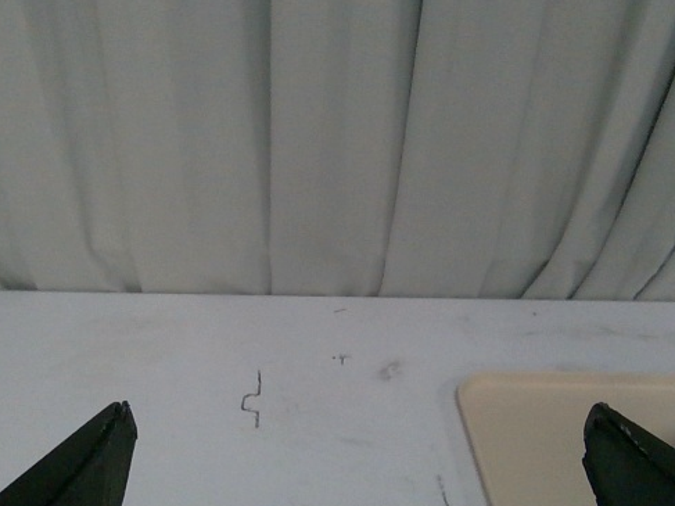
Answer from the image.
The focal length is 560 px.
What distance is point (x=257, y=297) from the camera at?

roughly 60.4 cm

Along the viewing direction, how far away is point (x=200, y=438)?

roughly 41.8 cm

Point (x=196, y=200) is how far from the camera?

roughly 52.5 cm

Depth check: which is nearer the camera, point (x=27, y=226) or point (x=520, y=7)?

point (x=520, y=7)

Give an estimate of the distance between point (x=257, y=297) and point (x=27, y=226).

roughly 24.6 cm

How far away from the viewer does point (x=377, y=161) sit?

roughly 50.9 cm

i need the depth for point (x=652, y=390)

roughly 50.0 cm

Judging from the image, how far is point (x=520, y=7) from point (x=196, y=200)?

roughly 31.7 cm

